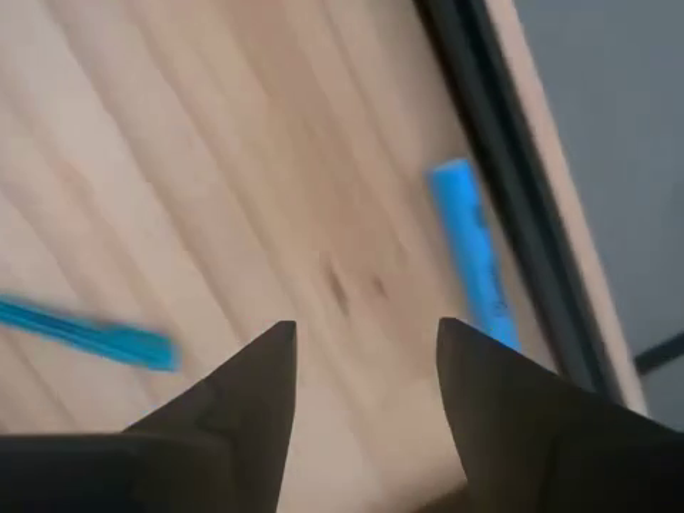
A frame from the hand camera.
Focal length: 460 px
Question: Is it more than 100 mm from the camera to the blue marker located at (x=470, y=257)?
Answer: yes

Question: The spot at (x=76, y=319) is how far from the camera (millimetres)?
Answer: Depth: 200 mm.

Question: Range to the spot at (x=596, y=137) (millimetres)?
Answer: Maybe 741 mm.

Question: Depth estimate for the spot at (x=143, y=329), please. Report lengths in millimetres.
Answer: 206 mm from the camera.

